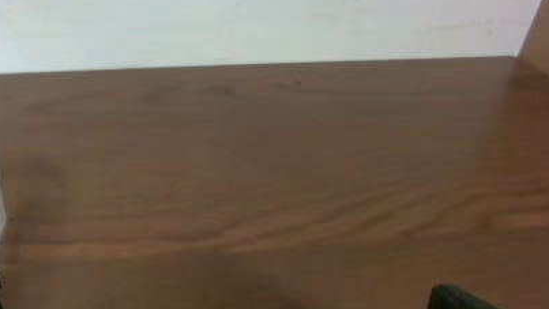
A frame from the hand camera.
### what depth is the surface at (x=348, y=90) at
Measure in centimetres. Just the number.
57.9

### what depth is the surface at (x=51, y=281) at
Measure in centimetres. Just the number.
28.8

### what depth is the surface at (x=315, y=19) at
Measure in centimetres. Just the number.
61.3

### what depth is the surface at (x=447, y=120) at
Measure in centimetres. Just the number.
53.3

